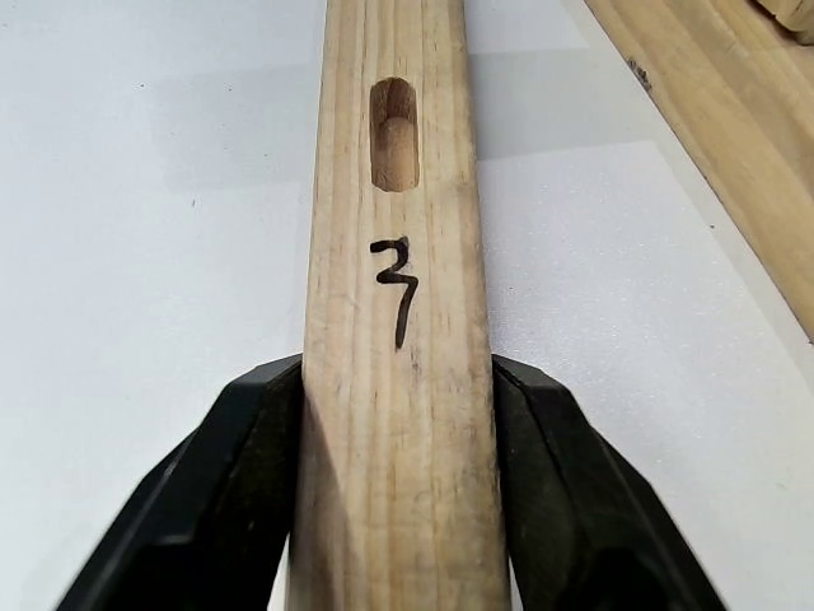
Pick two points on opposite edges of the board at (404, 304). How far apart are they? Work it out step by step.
Physical size ≈ 4.0 cm
Edges: (308, 304), (485, 304)
Apparent size = 485 - 308 = 177 px
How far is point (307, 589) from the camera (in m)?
0.070
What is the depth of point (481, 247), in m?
0.094
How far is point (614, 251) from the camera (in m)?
0.121
